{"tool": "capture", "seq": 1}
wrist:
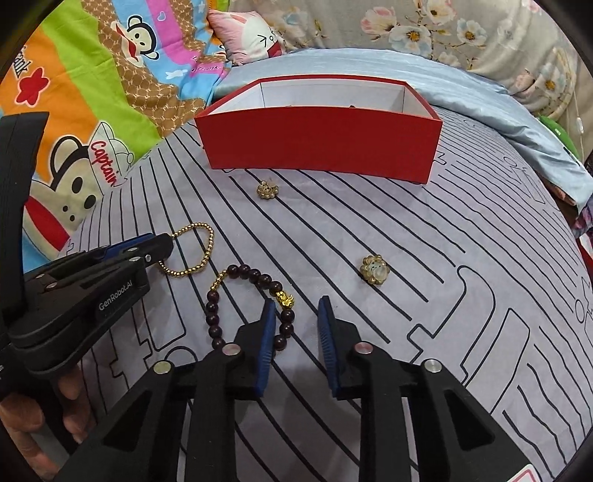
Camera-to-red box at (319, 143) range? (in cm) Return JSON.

{"answer_cm": 18.4}

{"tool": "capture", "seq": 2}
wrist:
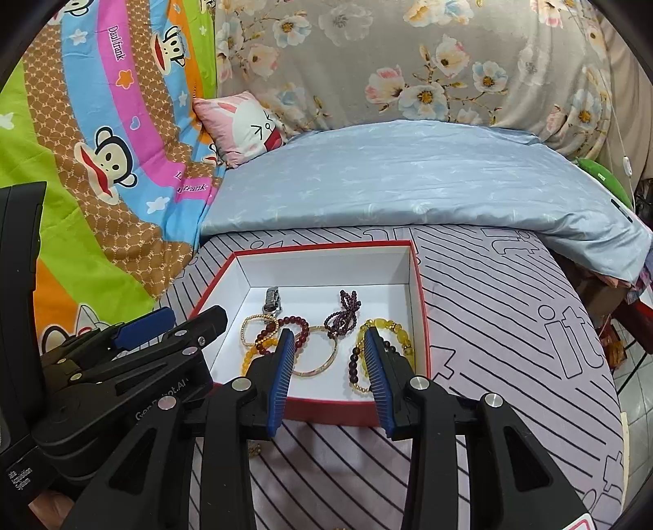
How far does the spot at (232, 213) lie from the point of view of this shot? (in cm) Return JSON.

{"answer_cm": 50.7}

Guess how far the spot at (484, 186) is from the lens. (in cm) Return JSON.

{"answer_cm": 43.3}

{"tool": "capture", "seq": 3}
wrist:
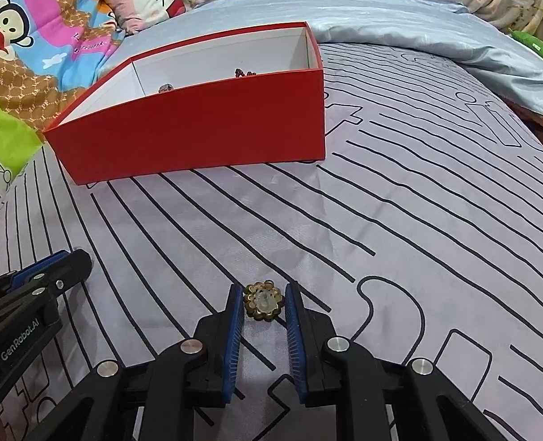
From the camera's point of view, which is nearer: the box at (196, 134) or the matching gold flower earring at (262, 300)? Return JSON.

{"answer": "matching gold flower earring"}

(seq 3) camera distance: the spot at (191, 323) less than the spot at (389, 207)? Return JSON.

{"answer": true}

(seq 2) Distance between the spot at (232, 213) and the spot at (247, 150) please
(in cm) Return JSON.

{"answer_cm": 52.4}

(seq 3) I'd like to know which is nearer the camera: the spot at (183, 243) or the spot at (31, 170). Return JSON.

{"answer": "spot at (183, 243)"}

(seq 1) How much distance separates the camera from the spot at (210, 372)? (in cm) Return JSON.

{"answer_cm": 6.3}

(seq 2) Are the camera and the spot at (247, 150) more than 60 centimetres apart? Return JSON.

{"answer": true}

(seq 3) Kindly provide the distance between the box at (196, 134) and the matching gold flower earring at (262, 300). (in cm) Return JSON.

{"answer_cm": 11.6}

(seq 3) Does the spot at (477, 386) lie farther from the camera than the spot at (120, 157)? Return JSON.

{"answer": false}

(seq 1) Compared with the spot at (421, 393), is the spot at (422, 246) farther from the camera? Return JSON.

{"answer": true}

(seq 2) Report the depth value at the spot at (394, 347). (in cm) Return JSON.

{"answer_cm": 24.5}

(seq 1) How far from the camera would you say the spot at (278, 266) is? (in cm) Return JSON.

{"answer_cm": 14.8}

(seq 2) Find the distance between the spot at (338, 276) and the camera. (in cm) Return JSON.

{"answer_cm": 31.8}

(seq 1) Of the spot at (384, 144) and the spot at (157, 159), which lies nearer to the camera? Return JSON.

{"answer": "spot at (384, 144)"}

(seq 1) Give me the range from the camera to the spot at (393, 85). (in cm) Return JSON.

{"answer_cm": 24.9}

